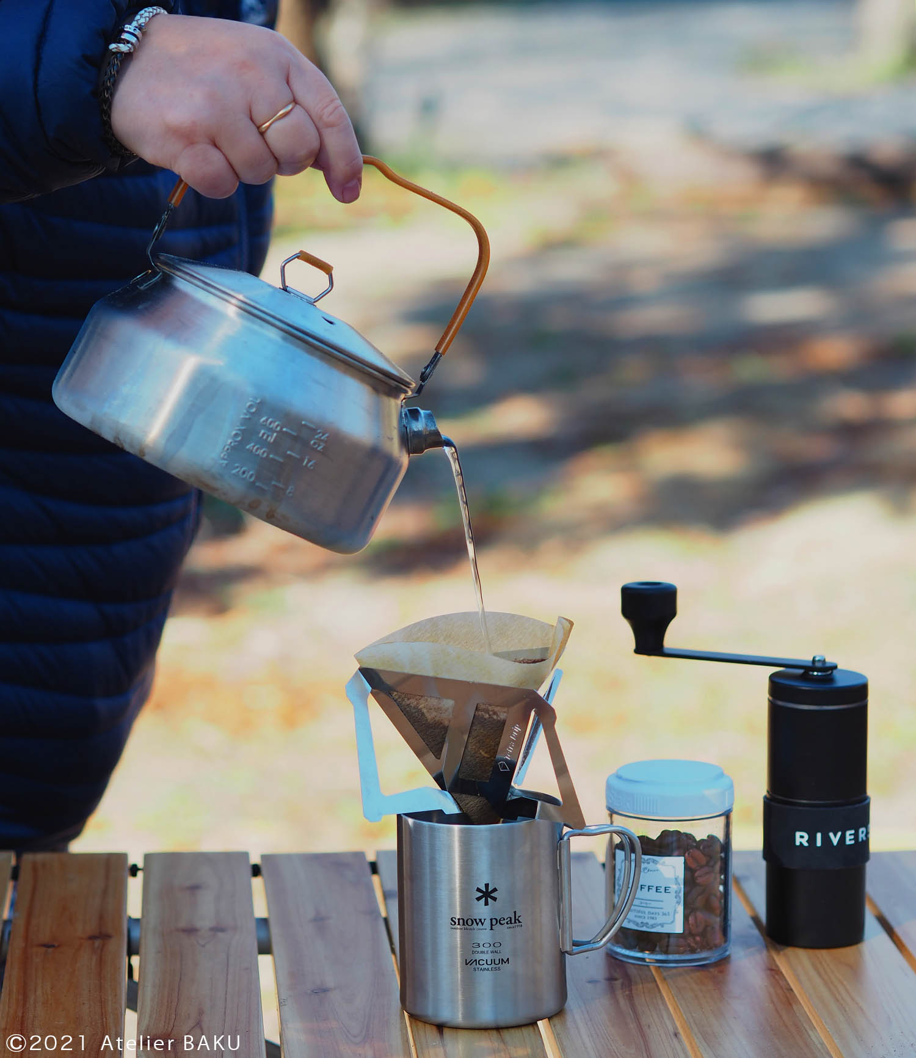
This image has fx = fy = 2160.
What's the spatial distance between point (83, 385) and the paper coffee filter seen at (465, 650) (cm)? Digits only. 21.1
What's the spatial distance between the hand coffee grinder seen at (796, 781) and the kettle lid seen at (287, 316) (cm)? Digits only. 35.6
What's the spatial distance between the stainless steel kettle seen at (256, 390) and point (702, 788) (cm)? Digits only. 30.6
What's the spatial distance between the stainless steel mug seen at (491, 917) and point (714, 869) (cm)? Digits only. 13.3
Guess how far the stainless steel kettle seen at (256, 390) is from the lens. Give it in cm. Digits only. 93.7
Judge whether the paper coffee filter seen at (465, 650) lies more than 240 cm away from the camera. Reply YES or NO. NO
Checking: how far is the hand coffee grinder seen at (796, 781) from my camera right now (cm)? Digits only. 108.3
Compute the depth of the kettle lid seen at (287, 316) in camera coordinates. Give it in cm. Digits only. 94.5
